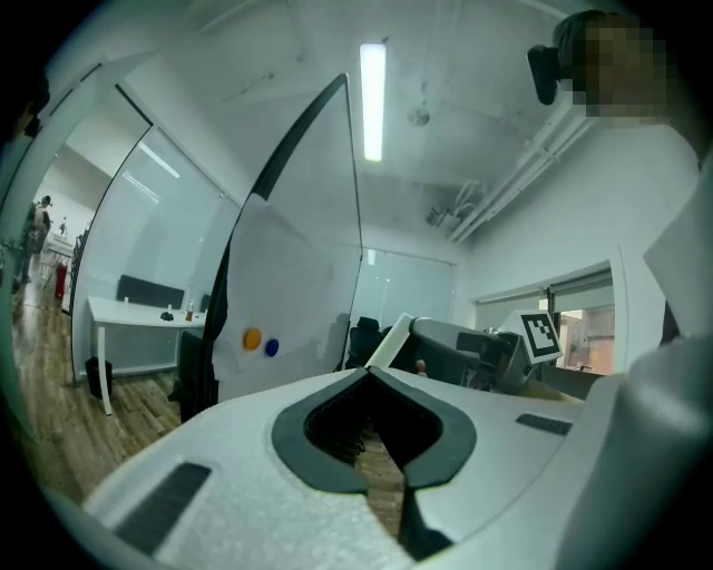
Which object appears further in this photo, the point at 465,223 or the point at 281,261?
the point at 465,223

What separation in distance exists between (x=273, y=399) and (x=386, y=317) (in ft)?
8.720

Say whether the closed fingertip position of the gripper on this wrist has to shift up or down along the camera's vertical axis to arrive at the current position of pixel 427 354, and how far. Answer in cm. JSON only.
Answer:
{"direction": "down", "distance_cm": 3.5}

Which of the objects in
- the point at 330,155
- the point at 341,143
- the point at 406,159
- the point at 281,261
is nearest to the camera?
the point at 281,261

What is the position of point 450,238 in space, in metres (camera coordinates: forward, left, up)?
(2.801, -1.631, 0.840)

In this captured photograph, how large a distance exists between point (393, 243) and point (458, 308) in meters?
1.589

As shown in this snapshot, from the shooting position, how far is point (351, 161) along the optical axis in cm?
50.4

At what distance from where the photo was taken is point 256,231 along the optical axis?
165 mm

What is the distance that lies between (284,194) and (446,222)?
10.273ft

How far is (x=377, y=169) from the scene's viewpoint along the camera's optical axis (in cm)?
255.5

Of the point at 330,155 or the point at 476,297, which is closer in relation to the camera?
the point at 330,155

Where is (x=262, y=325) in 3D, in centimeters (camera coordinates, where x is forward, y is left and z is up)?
(21.5, 14.0, -5.8)

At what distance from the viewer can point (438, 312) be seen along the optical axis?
261.2cm

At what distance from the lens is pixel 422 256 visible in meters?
2.815

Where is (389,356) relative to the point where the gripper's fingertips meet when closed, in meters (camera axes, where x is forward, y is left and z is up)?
(0.066, -0.023, -0.026)

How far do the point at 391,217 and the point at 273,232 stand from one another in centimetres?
314.3

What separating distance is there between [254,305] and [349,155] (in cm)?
52.5

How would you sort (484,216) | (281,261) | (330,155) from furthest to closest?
(484,216), (330,155), (281,261)

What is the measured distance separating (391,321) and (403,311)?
0.257m

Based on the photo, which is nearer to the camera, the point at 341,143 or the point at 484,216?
the point at 341,143

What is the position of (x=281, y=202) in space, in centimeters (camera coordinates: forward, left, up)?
(20.9, 11.2, 11.6)

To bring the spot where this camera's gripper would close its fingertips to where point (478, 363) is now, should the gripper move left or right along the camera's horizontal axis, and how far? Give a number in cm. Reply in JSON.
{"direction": "right", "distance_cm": 11.8}

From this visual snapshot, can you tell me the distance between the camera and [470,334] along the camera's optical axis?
15.6 centimetres

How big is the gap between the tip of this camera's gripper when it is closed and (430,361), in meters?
0.124

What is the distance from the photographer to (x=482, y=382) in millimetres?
158

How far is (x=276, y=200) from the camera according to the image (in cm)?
19.9

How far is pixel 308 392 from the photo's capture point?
0.072 m
